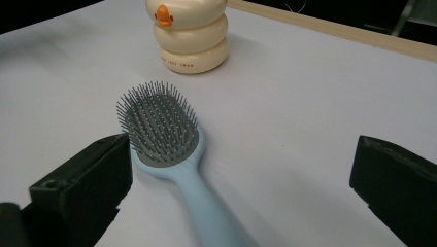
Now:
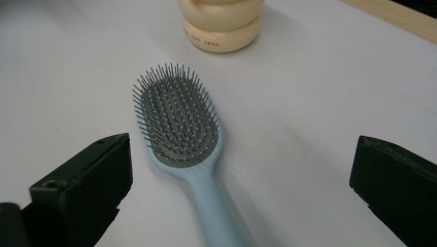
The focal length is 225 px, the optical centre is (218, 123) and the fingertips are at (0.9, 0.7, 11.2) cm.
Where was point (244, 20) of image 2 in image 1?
[213, 42]
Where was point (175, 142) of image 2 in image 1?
[159, 144]
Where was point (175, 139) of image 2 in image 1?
[159, 142]
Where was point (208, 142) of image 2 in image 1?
[190, 141]
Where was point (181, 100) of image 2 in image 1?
[163, 110]
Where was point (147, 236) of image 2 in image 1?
[138, 239]
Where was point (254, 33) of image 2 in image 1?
[223, 54]
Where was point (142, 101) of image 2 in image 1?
[126, 115]
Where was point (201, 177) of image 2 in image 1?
[187, 173]
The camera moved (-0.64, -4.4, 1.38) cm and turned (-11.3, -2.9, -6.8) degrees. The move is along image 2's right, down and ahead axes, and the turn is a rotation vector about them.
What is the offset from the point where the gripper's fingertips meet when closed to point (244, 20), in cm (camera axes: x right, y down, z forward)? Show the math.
In image 1: (213, 42)
Lens distortion: small
Corrected for the turn = (213, 42) rotated by (11.3, 2.9, 6.8) degrees = (238, -12)
Disparity in y = -12 − 20 = -32 px
Pixels from centre = -12 − 123 = -135 px
Depth = (focal length × move down − pixels from centre × move ahead) ÷ disparity = (225 × (-4.4) − (-135) × 1.38) ÷ (-32) = (-990 − (-186.3)) ÷ (-32) = -803.7 ÷ (-32) = 25.1 cm
Right of the camera = (x − centre x) × depth ÷ focal length = (244 − 218) × 25.1 ÷ 225 = 2.9 cm
Down from the camera = (y − centre y) × depth ÷ focal length = (20 − 123) × 25.1 ÷ 225 = -11.5 cm
Offset = (right, down, depth) − fingertips = (2.9, -11.5, 25.1) − (0.9, 0.7, 11.2) = (2.0, -12.2, 13.9) cm
If I closed now, would that point be between the fingertips? no
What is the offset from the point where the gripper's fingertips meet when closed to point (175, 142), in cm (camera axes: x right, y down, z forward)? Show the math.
In image 1: (159, 144)
Lens distortion: small
Corrected for the turn = (159, 144) rotated by (11.3, 2.9, 6.8) degrees = (171, 93)
Disparity in y = 93 − 142 = -49 px
Pixels from centre = 93 − 123 = -30 px
Depth = (focal length × move down − pixels from centre × move ahead) ÷ disparity = (225 × (-4.4) − (-30) × 1.38) ÷ (-49) = (-990 − (-41.4)) ÷ (-49) = -948.6 ÷ (-49) = 19.4 cm
Right of the camera = (x − centre x) × depth ÷ focal length = (175 − 218) × 19.4 ÷ 225 = -3.7 cm
Down from the camera = (y − centre y) × depth ÷ focal length = (142 − 123) × 19.4 ÷ 225 = 1.6 cm
Offset = (right, down, depth) − fingertips = (-3.7, 1.6, 19.4) − (0.9, 0.7, 11.2) = (-4.6, 0.9, 8.2) cm
If I closed now, would that point be between the fingertips? no
